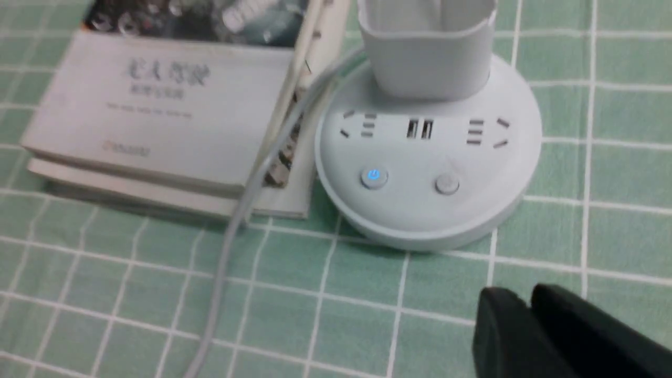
depth of the spot at (504, 133): 11.1 inches.
the spot at (504, 133)–the spot at (655, 186) distance: 3.8 inches.
direct distance the spot at (577, 36)–the spot at (242, 108): 9.5 inches.
the spot at (577, 36) compared to the spot at (655, 186), nearer: The spot at (655, 186).
sensor-to-spot at (242, 108) distance: 13.0 inches.
the spot at (636, 163) camera depth: 11.6 inches.
estimated 3D distance, the spot at (187, 222) to the spot at (636, 163): 11.8 inches.
distance from camera to the spot at (187, 222): 13.5 inches.
